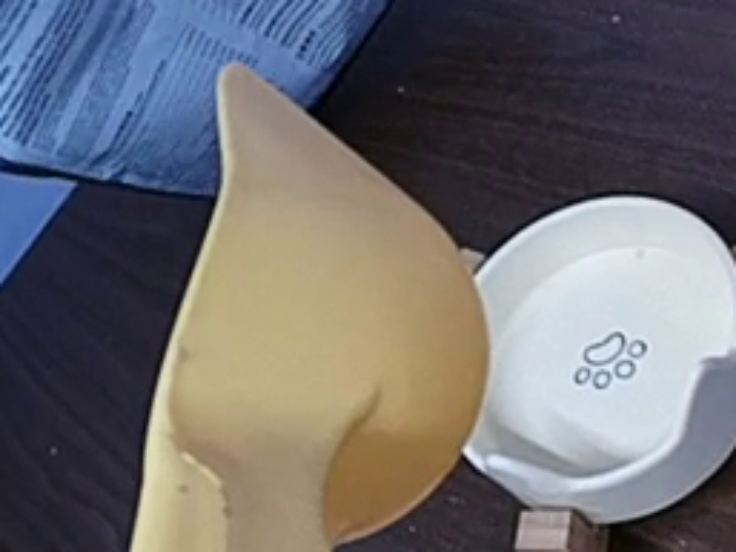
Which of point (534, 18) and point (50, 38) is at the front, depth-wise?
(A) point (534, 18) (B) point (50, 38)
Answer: B
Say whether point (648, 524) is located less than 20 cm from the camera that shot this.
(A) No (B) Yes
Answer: A
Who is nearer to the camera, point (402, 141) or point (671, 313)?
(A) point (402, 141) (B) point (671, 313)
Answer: B
